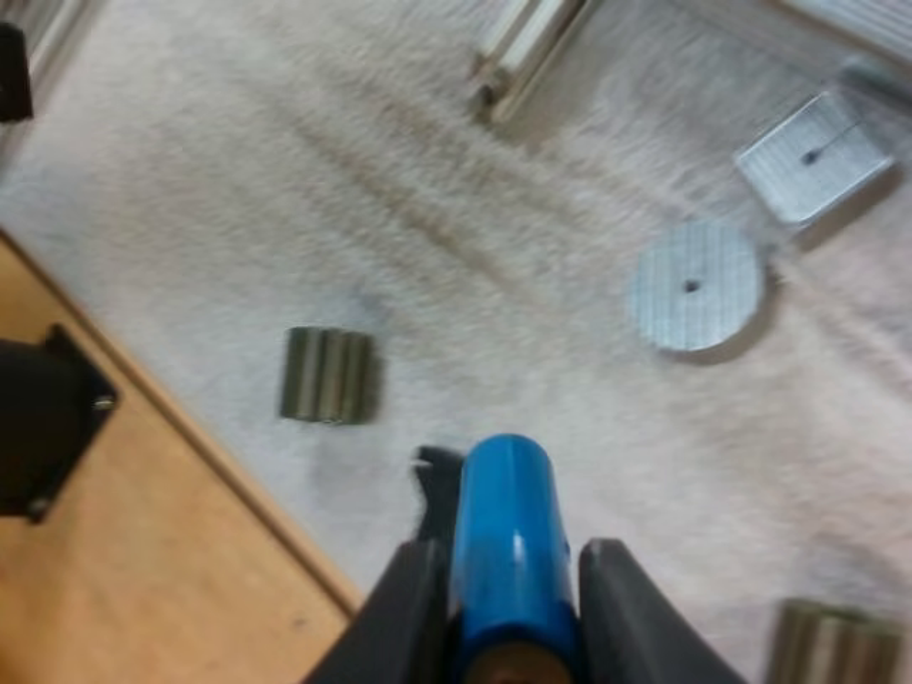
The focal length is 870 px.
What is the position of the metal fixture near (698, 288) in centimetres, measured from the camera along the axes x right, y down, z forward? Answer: 8.4, -2.4, 31.7
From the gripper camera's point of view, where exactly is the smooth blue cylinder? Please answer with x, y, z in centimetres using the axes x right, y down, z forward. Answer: 0.5, 2.6, 9.7
